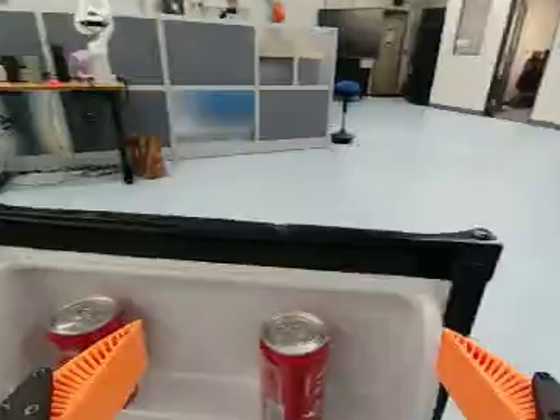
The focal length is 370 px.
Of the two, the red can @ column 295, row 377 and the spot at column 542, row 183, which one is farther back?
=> the spot at column 542, row 183
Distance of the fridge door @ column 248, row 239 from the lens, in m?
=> about 0.301 metres
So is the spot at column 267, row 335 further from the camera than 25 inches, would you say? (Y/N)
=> N
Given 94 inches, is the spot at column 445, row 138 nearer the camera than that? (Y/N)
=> N
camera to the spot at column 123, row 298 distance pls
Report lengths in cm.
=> about 33.6 centimetres
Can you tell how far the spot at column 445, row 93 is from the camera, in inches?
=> about 327.3 inches
